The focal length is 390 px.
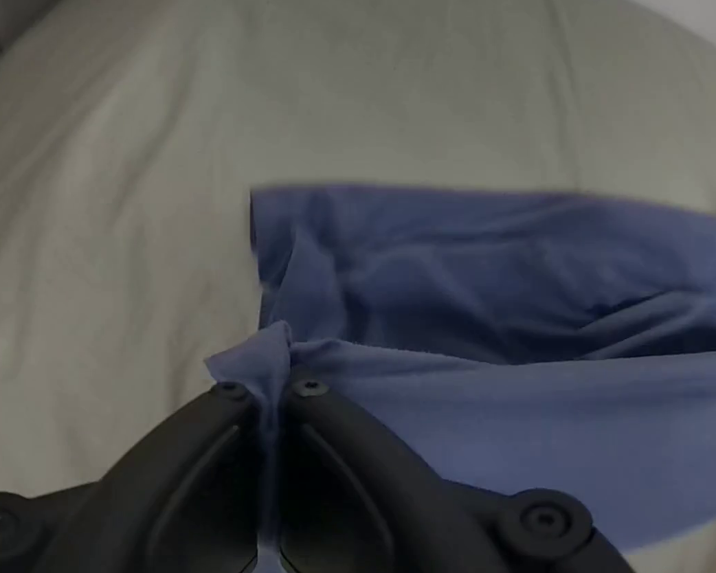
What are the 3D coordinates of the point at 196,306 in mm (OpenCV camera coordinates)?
(-91, 13, 211)

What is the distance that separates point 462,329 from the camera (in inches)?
8.26

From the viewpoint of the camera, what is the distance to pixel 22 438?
16.4 cm

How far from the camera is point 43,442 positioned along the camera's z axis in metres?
0.17

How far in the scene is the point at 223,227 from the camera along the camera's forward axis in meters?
0.23

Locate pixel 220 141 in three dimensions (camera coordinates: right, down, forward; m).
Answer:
(-0.096, -0.102, 0.250)

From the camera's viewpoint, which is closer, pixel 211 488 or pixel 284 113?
pixel 211 488

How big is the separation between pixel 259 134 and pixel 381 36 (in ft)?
0.55

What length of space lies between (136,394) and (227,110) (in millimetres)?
210

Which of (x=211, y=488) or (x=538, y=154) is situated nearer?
(x=211, y=488)

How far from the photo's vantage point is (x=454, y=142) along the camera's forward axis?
27.8cm

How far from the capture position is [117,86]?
0.26m

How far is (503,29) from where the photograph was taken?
1.149 ft

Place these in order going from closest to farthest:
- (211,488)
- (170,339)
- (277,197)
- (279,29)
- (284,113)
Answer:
(211,488)
(170,339)
(277,197)
(284,113)
(279,29)

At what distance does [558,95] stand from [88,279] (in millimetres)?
423

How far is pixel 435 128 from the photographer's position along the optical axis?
281 mm

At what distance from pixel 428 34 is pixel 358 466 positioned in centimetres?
38.2

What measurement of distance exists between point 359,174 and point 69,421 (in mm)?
240

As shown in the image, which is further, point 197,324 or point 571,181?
point 571,181

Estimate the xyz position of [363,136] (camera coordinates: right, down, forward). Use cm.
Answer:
(0.7, -10.7, 26.8)

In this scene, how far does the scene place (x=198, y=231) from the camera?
22.6cm

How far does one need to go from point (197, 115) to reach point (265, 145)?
0.06m

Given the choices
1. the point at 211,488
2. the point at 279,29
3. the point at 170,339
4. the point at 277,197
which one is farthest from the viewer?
the point at 279,29
